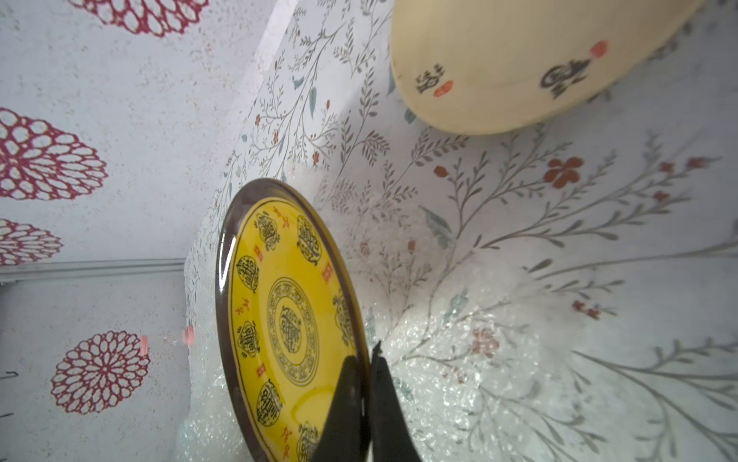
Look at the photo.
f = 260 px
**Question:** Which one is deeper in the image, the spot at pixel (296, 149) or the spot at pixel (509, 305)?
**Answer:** spot at pixel (296, 149)

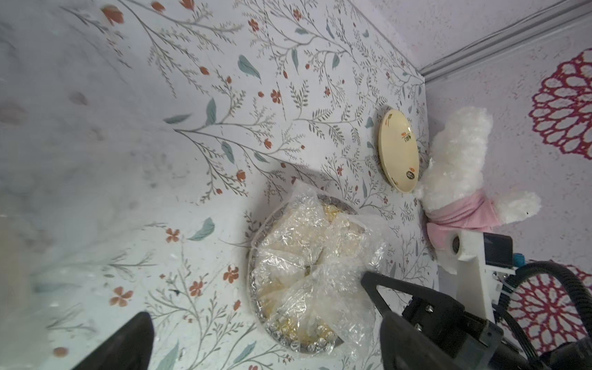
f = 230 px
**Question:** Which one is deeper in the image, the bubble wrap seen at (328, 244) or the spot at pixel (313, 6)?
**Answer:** spot at pixel (313, 6)

